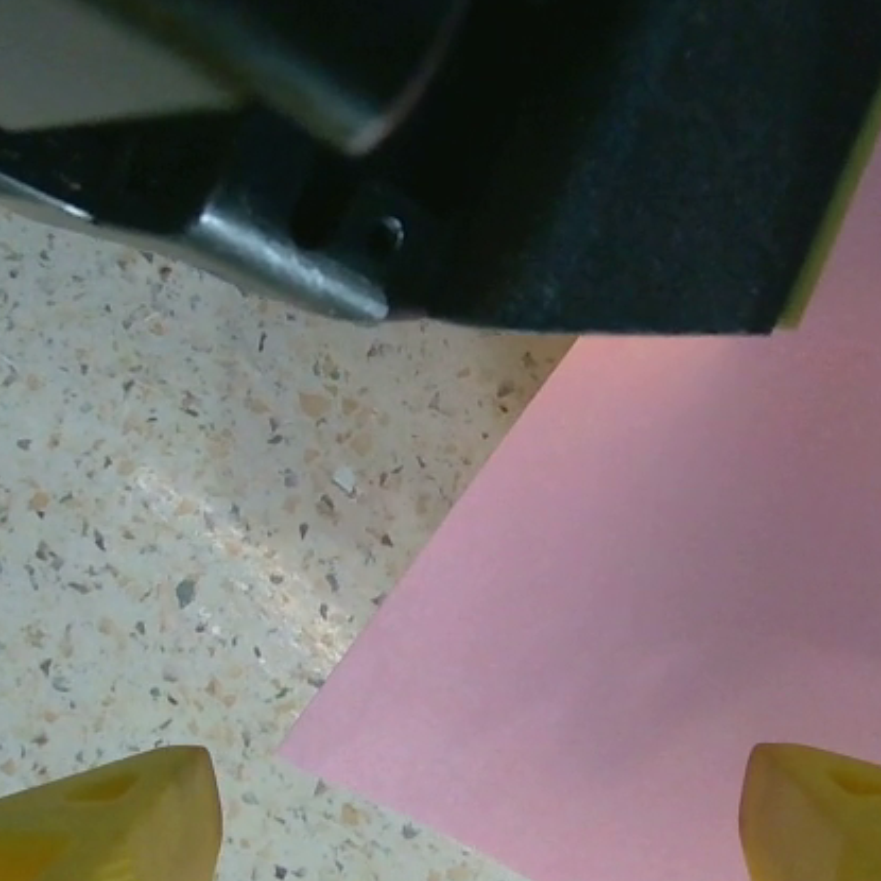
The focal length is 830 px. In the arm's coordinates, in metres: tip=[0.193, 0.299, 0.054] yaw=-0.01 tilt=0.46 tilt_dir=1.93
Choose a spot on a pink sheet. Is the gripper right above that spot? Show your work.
Pink sheet: pixel (852, 536)
Where the gripper would land: (524, 682)
Error right in the picture: about 0.050 m
Error up in the picture: about 0.024 m
Picture right, in the arm's axes = (cos(yaw), sin(yaw)) = (cos(-0.01), sin(-0.01)) = (1.000, -0.010)
Picture up, in the arm's axes = (-sin(yaw), cos(yaw)) = (0.010, 1.000)
Move = error right * picture right + error up * picture up = 0.050 * (1.000, -0.010) + 0.024 * (0.010, 1.000) = (0.050, 0.024) m
Target = tip + move = (0.193, 0.299) + (0.050, 0.024) = (0.243, 0.323) m
Length of the move = sqrt(0.050^2 + 0.024^2) = 0.055 m
Lined up (within 0.02 m)? 0.055 >= 0.02, so no
